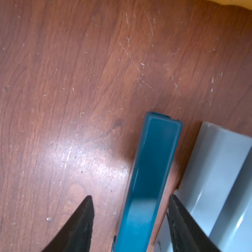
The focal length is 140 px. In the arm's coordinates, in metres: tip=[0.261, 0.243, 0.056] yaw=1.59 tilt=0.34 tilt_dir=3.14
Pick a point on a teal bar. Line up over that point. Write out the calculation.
Teal bar: at (146, 174)
Spot straight below the gripper: (134, 190)
Error right in the image ≈ 0.010 m
Error up in the image ≈ 0.012 m
Image right, in the arm's axes = (cos(yaw), sin(yaw)) = (cos(1.59), sin(1.59)) = (-0.019, 1.000)
Image up, in the arm's axes = (-sin(yaw), cos(yaw)) = (-1.000, -0.019)
Move = error right · image right + error up · image up = 0.010 · (-0.019, 1.000) + 0.012 · (-1.000, -0.019) = (-0.012, 0.010) m
Goal = tip + move = (0.261, 0.243) + (-0.012, 0.010) = (0.249, 0.253) m
Length of the move = √((-0.012)² + 0.010²) = 0.016 m
Lined up to begin with (within 0.02 m)? 0.016 < 0.02, so yes
